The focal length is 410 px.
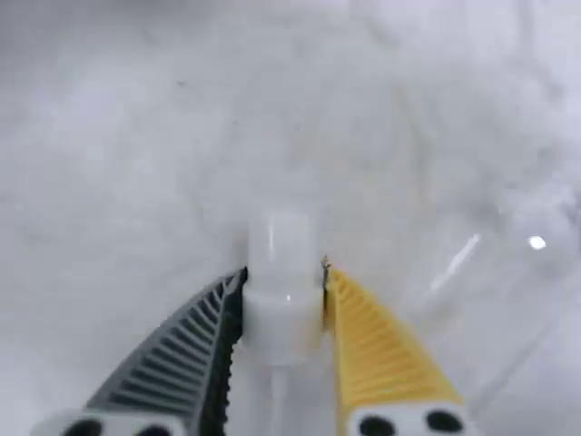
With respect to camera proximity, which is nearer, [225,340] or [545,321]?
[225,340]

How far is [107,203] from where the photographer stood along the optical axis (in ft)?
0.43

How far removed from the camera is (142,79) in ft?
0.41

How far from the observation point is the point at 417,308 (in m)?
0.14

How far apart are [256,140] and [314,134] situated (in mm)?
18

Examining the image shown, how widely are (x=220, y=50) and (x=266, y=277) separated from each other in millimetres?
68

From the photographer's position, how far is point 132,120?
0.13m

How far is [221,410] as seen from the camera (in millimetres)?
88

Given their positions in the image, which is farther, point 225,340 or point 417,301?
point 417,301

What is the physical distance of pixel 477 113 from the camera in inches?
4.91

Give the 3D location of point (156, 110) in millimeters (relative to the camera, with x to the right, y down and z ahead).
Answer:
(-42, -33, 125)

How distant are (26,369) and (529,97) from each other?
18.7 cm

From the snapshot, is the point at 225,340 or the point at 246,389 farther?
the point at 246,389

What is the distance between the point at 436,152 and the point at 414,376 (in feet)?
0.23

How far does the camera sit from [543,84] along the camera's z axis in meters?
0.12

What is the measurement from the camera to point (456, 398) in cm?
8.2

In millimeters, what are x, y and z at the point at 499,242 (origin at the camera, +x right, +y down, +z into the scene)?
(67, 7, 134)

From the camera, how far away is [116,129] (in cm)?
12.6

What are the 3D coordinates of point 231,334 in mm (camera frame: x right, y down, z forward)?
(-16, 30, 108)

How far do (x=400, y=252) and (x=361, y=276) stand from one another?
1.5 centimetres

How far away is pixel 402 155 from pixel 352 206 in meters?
0.02
